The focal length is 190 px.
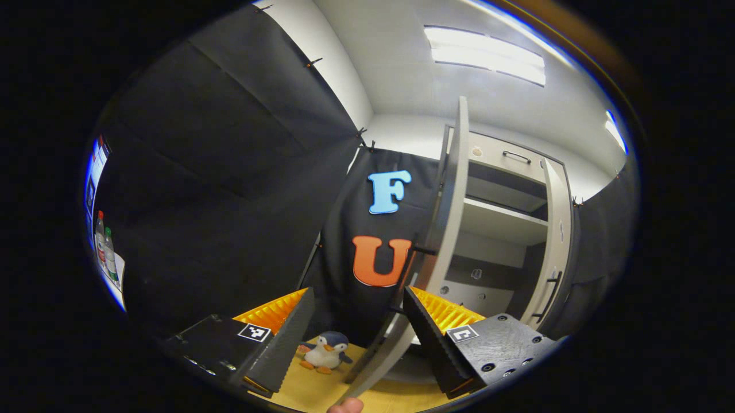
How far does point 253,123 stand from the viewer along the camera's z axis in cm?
51.6

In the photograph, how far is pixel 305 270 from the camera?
0.985 metres

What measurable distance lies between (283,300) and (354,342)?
959 millimetres

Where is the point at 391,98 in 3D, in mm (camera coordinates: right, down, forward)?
(378, -1917, 2301)

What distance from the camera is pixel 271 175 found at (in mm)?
687

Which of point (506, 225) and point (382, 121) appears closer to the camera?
point (506, 225)

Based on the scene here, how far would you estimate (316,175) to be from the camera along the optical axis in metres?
0.956

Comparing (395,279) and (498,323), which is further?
(395,279)

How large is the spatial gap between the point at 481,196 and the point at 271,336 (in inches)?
30.29

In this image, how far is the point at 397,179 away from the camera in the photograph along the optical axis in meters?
1.182

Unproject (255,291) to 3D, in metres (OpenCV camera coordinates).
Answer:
(-0.511, 0.426, 0.659)

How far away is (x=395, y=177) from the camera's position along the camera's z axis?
46.63 inches

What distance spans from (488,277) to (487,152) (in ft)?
1.718

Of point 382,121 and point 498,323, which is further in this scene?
point 382,121

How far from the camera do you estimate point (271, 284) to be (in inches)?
29.61

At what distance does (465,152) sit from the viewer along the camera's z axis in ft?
0.835

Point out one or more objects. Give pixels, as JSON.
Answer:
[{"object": "penguin plush", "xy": [326, 351]}]

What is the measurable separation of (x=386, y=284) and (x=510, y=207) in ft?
2.319
